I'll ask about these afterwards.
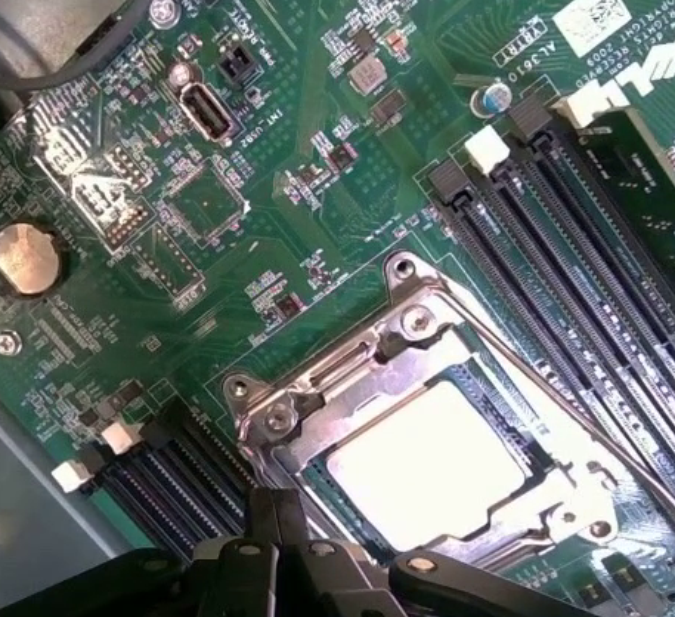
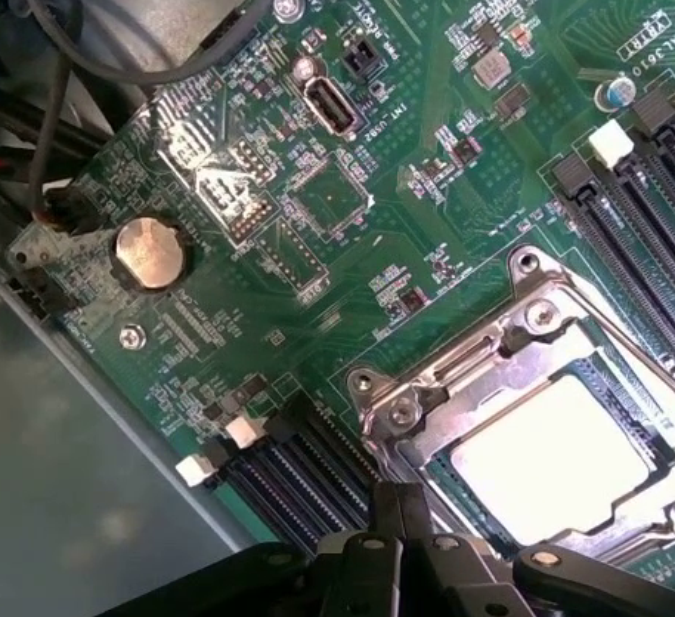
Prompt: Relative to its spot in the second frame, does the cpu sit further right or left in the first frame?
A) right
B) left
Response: B

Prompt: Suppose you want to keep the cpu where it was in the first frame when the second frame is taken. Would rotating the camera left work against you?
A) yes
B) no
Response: A

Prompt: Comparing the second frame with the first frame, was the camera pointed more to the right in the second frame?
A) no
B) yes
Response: A

